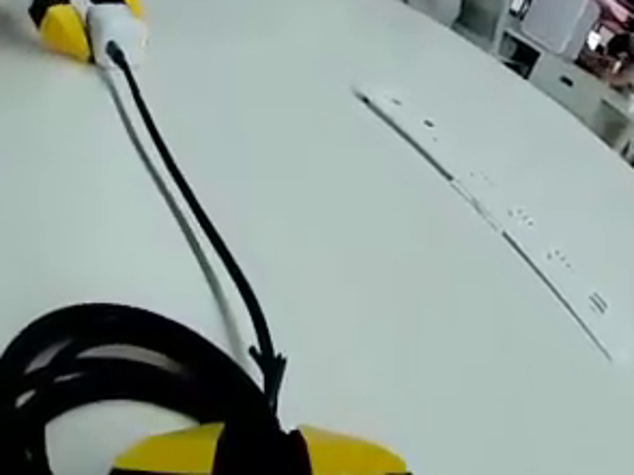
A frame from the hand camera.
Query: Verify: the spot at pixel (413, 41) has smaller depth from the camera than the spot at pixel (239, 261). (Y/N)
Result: N
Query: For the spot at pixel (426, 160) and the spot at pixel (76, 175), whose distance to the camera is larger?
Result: From the camera's viewpoint, the farther of the spot at pixel (426, 160) and the spot at pixel (76, 175) is the spot at pixel (426, 160).
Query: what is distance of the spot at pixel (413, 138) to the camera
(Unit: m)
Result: Looking through the camera, the spot at pixel (413, 138) is about 0.344 m away.
